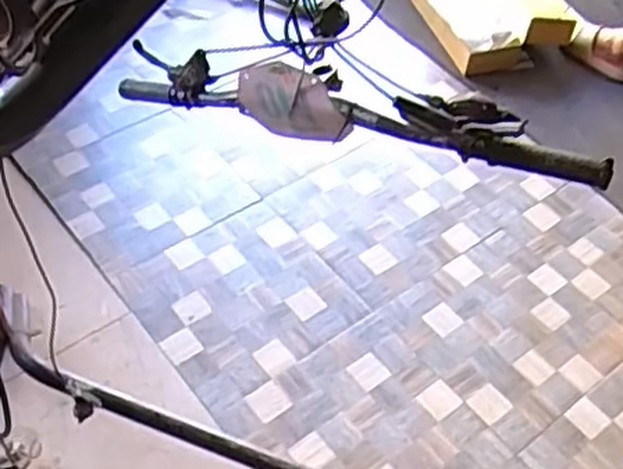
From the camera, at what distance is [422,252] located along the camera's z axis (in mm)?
1713

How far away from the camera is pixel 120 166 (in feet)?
6.055

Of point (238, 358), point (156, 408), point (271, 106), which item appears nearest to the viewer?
point (271, 106)

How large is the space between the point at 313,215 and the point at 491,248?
402 millimetres

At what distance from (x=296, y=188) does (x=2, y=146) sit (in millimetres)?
1090

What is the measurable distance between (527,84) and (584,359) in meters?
0.824

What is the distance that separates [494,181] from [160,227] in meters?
0.781

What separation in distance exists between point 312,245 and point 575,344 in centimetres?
58.3

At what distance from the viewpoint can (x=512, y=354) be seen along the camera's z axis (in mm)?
1564

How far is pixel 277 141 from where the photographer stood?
1849mm

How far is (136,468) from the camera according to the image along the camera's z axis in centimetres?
138.2

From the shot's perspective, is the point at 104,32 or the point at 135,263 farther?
the point at 135,263

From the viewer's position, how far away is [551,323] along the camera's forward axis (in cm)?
161.3

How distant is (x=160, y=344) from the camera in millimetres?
1559

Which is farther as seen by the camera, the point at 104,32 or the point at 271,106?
the point at 271,106

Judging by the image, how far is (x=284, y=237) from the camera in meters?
1.733

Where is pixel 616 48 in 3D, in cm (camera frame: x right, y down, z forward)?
(79.3, -48.4, 201.5)

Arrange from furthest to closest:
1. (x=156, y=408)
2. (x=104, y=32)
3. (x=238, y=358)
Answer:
(x=238, y=358) > (x=156, y=408) > (x=104, y=32)

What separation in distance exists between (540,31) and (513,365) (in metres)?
0.975

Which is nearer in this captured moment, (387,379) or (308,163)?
(387,379)

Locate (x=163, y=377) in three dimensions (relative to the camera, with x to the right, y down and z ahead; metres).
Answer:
(-0.280, 0.271, 1.506)

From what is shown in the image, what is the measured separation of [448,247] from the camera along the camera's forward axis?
172.5cm

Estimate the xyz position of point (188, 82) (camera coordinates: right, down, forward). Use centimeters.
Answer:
(-17.1, -21.0, 109.4)
